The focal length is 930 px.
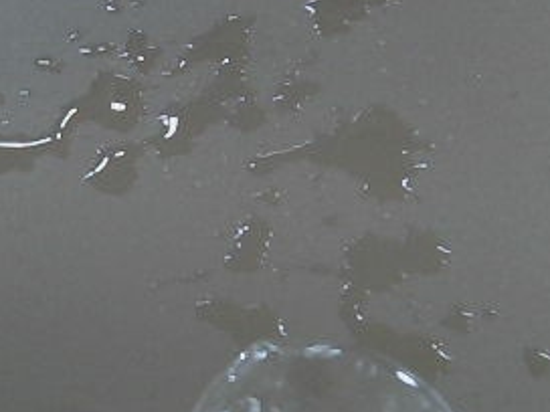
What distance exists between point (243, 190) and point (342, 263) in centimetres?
4.2

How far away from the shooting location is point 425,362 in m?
0.249

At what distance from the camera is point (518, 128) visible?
0.315m

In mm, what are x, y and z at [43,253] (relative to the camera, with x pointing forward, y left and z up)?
(274, 69, -14)

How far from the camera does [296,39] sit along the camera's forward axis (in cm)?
34.9

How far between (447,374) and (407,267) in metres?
0.038

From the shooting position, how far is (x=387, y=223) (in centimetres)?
28.4

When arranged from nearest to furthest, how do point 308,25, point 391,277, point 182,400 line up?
point 182,400
point 391,277
point 308,25

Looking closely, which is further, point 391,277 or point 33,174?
point 33,174

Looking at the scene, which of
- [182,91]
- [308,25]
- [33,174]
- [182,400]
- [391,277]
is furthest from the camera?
[308,25]

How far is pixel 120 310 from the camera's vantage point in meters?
0.259

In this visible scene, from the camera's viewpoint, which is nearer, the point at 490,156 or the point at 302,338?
the point at 302,338

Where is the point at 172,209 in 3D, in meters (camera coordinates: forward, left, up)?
(0.288, 0.031, -0.001)

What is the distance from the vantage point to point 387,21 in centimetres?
35.6

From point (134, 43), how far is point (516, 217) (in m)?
0.151

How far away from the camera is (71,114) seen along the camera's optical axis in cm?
31.9

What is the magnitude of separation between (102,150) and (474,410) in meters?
0.145

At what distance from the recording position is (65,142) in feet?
1.015

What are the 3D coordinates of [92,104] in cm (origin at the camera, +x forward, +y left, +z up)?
(32.3, 6.3, 3.5)

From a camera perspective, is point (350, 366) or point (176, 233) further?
point (176, 233)

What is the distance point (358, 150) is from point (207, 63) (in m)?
0.069

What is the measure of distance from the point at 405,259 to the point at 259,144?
6.6 cm

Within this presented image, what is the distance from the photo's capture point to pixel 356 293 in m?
0.265
